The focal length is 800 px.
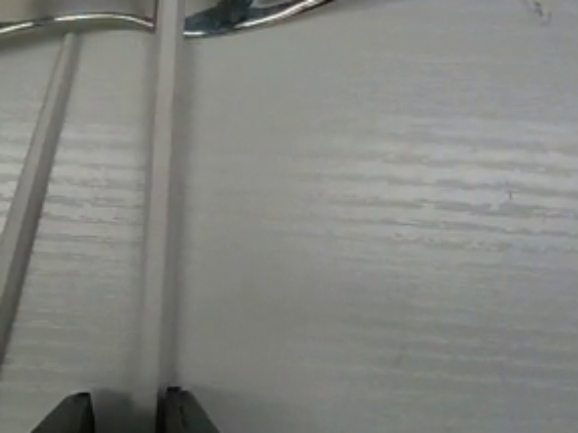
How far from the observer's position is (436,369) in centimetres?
14.8

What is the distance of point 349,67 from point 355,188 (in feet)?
0.071

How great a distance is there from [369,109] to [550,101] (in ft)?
0.104

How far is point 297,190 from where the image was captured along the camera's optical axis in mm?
148

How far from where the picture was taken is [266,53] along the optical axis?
0.149m

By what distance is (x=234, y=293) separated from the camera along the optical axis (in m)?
0.146

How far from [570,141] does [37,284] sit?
0.099 m

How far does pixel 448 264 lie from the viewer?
0.491ft

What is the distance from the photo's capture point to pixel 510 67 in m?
0.152

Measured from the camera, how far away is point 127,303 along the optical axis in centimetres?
14.5

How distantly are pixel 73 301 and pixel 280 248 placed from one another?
0.130ft

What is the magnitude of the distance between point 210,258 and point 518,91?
0.062 metres

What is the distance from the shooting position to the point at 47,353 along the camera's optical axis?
0.470 feet

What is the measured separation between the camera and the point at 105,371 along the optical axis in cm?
14.4

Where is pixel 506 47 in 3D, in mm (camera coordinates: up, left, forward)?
(29, -37, 152)

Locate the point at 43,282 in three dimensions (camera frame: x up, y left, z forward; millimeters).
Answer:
(-12, 46, 144)

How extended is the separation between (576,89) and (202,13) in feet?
0.221

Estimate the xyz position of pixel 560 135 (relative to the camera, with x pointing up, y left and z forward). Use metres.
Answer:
(0.014, -0.047, 0.152)
